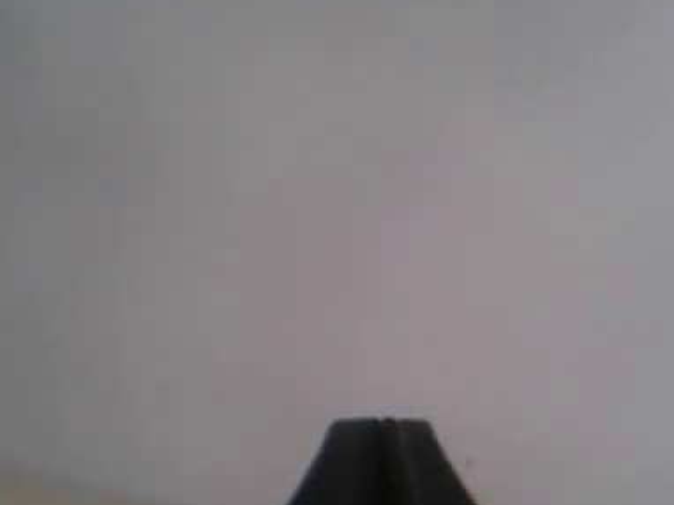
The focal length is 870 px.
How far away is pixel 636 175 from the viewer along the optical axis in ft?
2.091

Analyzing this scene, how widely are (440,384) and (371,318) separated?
3.02 inches

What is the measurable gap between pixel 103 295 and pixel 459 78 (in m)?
0.323

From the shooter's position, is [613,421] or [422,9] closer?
[422,9]

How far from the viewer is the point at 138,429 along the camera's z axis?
72.2cm

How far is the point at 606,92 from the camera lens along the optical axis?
2.053ft

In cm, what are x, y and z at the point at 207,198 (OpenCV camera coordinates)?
(-9.9, -4.1, 66.9)

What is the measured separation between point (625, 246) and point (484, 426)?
181 millimetres

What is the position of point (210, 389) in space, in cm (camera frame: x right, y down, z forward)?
(-10.1, 11.0, 70.6)

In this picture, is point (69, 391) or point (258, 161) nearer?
point (258, 161)

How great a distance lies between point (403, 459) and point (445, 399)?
1.980 ft

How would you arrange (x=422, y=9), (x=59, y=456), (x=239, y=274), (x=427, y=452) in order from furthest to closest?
1. (x=59, y=456)
2. (x=239, y=274)
3. (x=422, y=9)
4. (x=427, y=452)

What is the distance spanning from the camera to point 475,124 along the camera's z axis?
0.638 m

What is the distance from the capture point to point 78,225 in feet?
2.238

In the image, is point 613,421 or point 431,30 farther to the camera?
point 613,421

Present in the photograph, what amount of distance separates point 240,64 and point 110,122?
10.9 centimetres

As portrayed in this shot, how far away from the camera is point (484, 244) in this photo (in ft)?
2.161

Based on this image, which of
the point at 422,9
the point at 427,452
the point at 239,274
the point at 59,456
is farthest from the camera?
the point at 59,456

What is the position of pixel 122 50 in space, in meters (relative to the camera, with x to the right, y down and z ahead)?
(-0.157, -0.148, 0.648)

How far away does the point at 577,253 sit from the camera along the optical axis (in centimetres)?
65.4

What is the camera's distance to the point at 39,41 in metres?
0.652

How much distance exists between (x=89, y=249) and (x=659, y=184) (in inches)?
17.20

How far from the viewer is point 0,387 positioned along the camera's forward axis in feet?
2.370
